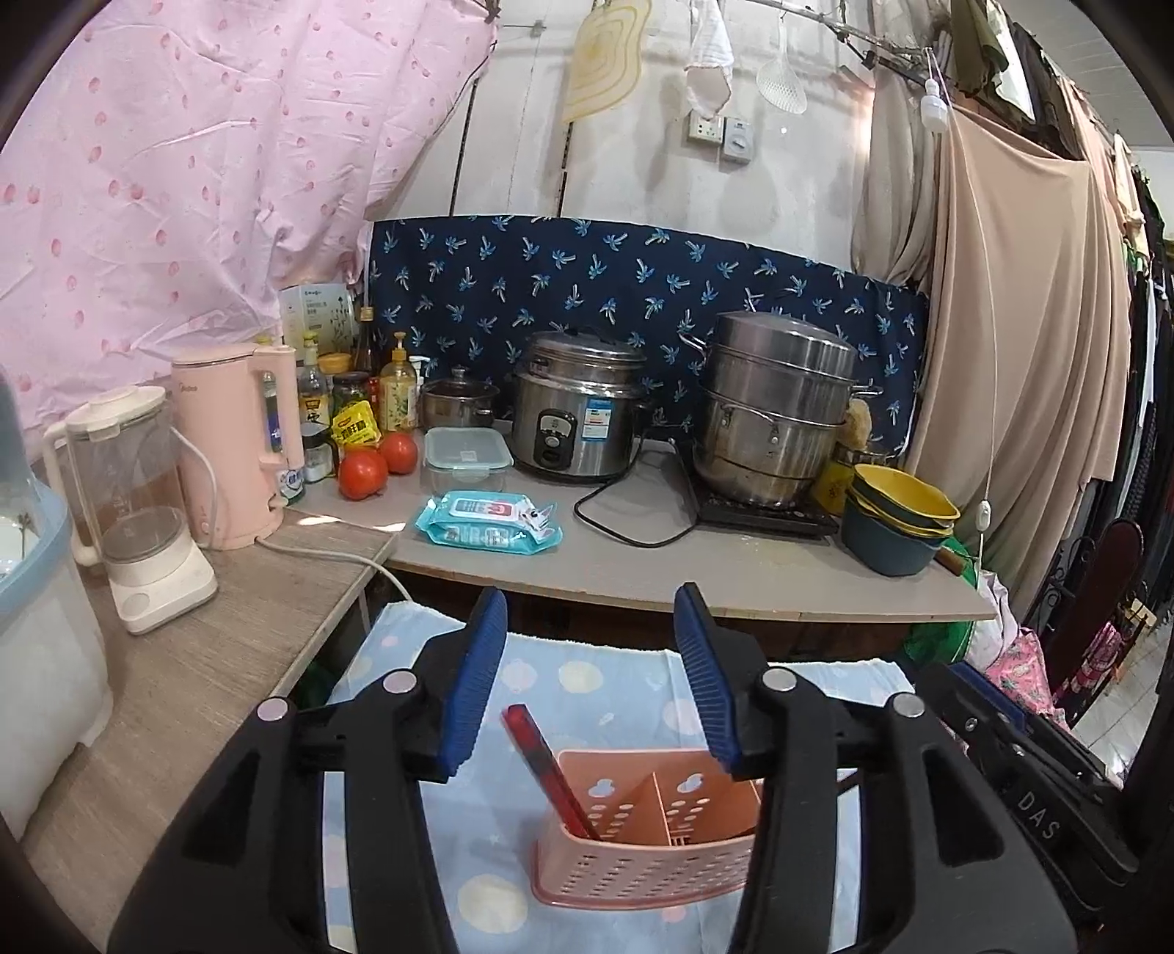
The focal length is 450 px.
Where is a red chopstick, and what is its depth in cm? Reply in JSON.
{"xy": [519, 723], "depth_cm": 14.7}
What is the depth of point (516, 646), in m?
0.468
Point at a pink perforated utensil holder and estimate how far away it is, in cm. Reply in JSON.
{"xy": [695, 853], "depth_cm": 16.8}
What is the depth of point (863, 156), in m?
0.862
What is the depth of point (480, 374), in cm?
109.2
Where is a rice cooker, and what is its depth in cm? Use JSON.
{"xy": [580, 392], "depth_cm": 77.6}
